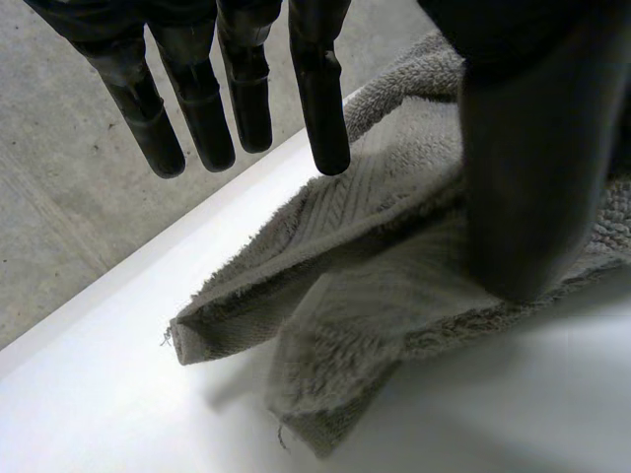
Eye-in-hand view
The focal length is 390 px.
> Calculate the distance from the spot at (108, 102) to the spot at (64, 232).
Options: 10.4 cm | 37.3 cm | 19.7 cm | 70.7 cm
19.7 cm
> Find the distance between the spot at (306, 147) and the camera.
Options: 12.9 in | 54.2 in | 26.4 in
26.4 in
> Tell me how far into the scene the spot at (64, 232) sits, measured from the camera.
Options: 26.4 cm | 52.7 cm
52.7 cm
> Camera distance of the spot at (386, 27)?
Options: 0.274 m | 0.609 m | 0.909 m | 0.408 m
0.909 m
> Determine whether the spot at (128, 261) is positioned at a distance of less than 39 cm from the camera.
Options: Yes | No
No
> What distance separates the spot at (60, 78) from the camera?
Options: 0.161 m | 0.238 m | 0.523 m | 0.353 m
0.523 m
